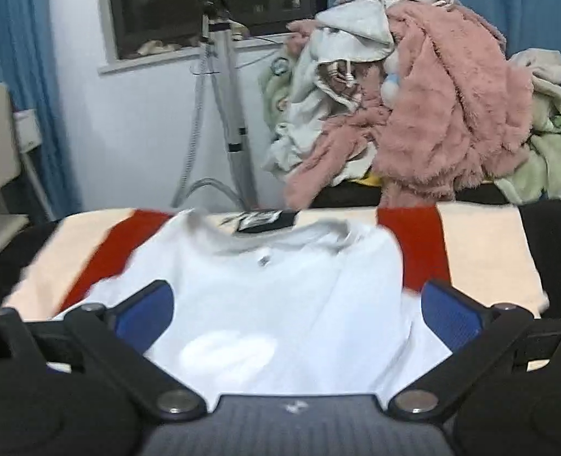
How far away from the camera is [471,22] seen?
0.989 m

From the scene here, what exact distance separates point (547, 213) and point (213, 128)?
4.111 feet

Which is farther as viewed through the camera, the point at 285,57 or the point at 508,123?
the point at 285,57

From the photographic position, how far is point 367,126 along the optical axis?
42.08 inches

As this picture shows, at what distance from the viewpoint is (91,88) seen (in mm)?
1616

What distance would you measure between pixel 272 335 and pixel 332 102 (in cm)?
84.5

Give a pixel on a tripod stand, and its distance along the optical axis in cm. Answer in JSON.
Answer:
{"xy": [226, 105], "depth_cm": 132.3}

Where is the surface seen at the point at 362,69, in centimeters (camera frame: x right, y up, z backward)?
(22.3, 42.8, -103.0)

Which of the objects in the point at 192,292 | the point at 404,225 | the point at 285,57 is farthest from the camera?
the point at 285,57

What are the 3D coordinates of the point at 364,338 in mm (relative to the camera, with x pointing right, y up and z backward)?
(80, -108, -380)

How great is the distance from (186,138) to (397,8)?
3.403 feet

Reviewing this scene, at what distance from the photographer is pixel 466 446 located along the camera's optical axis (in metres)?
0.047

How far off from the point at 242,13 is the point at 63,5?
32.98 inches

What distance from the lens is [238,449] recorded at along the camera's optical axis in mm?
51

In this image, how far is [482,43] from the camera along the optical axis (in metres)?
0.943

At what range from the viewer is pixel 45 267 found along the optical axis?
526 mm

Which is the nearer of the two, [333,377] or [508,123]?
[333,377]

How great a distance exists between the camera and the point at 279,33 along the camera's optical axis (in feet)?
4.939
